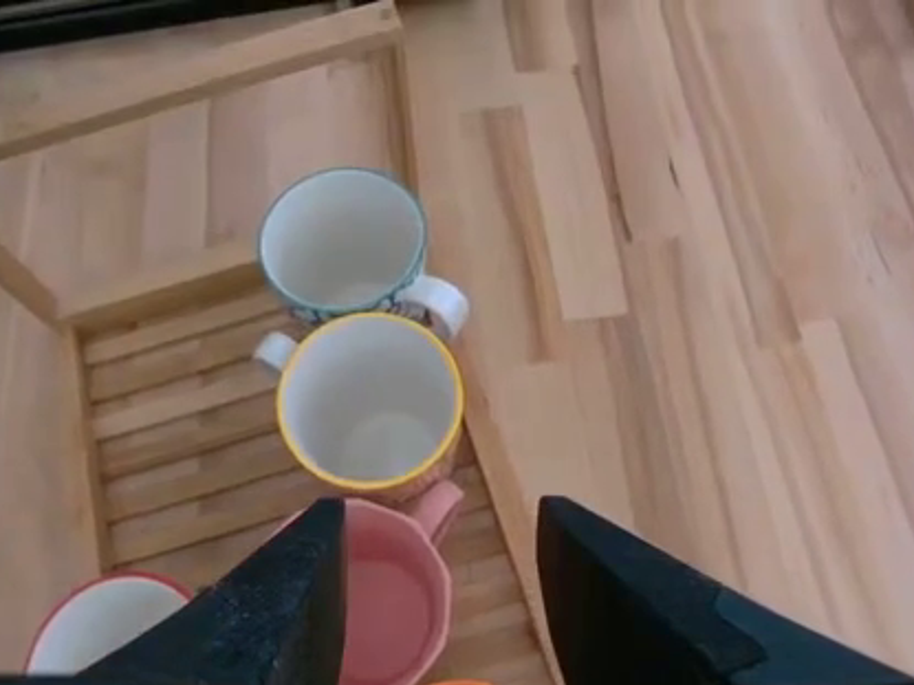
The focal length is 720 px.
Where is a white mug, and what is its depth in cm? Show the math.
Position in the image: (346, 221)
Edge pixels: (360, 312), (374, 171)
Apparent size = sqrt((374 - 360)^2 + (312 - 171)^2) = 142 px
True size: about 7.6 cm
Depth = focal length * true size / apparent size = 720 * 7.6 / 142 = 38.5 cm
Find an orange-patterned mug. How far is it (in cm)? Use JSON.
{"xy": [371, 397], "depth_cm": 40.0}
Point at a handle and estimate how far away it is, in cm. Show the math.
Position in the image: (428, 294)
Edge pixels: (415, 281), (463, 324)
Apparent size = sqrt((463 - 415)^2 + (324 - 281)^2) = 64 px
True size: about 3.2 cm
Depth = focal length * true size / apparent size = 720 * 3.2 / 64 = 36.0 cm
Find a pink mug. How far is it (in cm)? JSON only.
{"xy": [395, 573], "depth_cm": 38.6}
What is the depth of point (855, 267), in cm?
44.4
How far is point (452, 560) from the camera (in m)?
0.402
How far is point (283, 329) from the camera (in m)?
0.464
